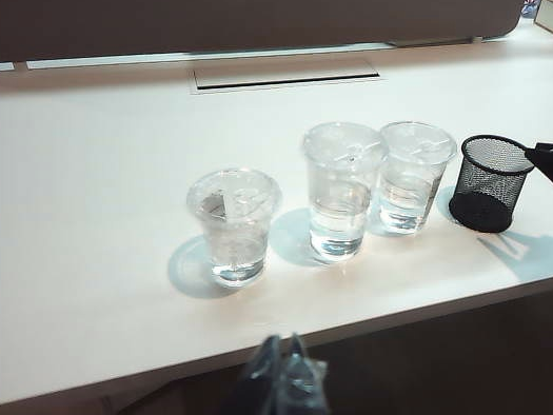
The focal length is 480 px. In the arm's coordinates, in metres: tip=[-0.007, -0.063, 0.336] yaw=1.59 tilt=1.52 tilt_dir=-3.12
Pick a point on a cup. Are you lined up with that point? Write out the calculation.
Cup: pixel (233, 201)
Where the gripper would land if lowered straight down: below the picture
Error right in the picture ≈ -0.089 m
Error up in the picture ≈ 0.353 m
Picture right, in the arm's axes = (cos(yaw), sin(yaw)) = (cos(1.59), sin(1.59)) = (-0.019, 1.000)
Picture up, in the arm's axes = (-sin(yaw), cos(yaw)) = (-1.000, -0.019)
Move = error right × picture right + error up × picture up = -0.089 × (-0.019, 1.000) + 0.353 × (-1.000, -0.019) = (-0.351, -0.096) m
Goal = tip + move = (-0.007, -0.063) + (-0.351, -0.096) = (-0.358, -0.159) m
Distance to move = √((-0.351)² + (-0.096)²) = 0.364 m
Lined up (within 0.02 m)? 0.364 ≥ 0.02, so no
